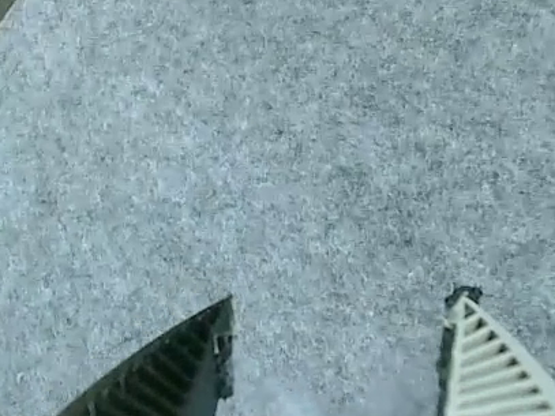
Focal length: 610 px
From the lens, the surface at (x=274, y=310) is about 22 centimeters away.
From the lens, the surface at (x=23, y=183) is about 27 centimeters away.
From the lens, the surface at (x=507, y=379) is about 10 centimeters away.
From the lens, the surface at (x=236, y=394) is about 22 centimeters away.
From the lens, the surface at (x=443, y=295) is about 20 centimeters away.
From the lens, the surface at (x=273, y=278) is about 22 centimeters away.
